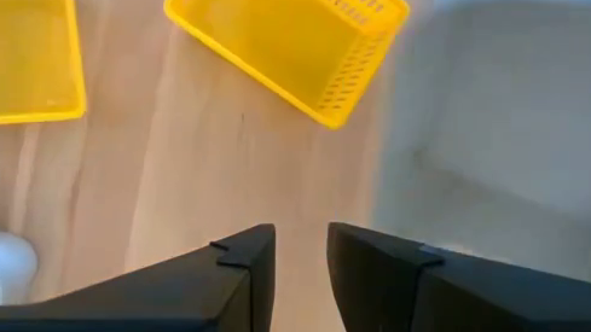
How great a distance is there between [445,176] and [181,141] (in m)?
0.249

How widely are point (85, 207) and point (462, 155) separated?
1.133ft

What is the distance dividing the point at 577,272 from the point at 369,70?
33.1 cm

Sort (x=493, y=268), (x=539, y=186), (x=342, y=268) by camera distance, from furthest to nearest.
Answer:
1. (x=539, y=186)
2. (x=342, y=268)
3. (x=493, y=268)

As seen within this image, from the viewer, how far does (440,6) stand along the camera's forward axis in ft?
1.251

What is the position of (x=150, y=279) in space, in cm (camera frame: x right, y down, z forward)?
(-2.3, 1.8, 5.9)

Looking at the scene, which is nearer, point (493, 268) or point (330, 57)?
point (493, 268)

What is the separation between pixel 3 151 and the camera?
280 mm

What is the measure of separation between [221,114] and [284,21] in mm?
97

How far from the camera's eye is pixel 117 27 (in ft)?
0.987

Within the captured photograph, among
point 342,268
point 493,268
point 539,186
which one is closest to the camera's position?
point 493,268

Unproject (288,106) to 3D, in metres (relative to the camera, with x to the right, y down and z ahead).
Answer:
(-0.007, -0.051, 0.342)

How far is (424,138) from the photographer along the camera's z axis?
0.381 meters

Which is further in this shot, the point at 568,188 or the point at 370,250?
the point at 568,188

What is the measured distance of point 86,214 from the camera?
30.2 cm

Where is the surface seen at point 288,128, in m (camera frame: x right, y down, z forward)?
(-0.007, -0.032, 0.343)

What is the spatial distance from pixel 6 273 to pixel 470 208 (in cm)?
39.6

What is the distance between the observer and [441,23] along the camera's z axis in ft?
1.254

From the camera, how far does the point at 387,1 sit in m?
0.311

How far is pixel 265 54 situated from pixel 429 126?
6.65 inches

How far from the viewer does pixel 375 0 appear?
1.033ft

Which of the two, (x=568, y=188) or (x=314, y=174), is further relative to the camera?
(x=568, y=188)

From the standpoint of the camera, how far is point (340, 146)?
14.04 inches
